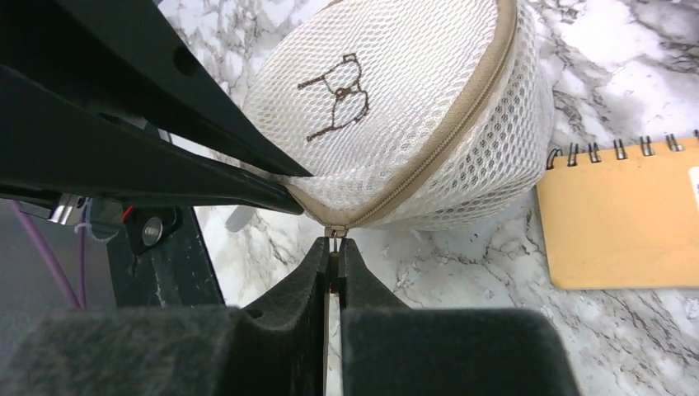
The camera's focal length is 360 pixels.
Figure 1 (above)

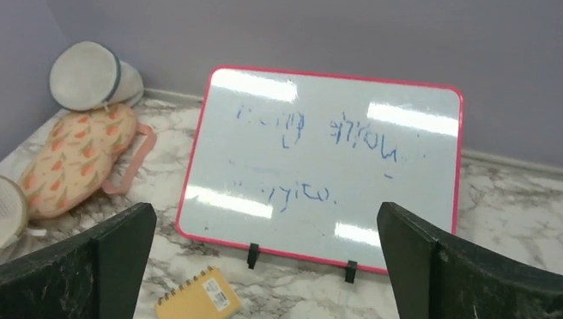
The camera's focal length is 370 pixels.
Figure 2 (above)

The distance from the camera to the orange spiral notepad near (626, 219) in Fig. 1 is 19.7 cm.
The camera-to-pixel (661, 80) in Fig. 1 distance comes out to 21.6 cm.
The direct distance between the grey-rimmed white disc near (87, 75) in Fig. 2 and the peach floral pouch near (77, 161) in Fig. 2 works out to 22.0 cm.
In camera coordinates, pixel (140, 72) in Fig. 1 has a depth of 9.7 cm.
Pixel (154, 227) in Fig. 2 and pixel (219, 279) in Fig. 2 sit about 44.1 cm from each other.
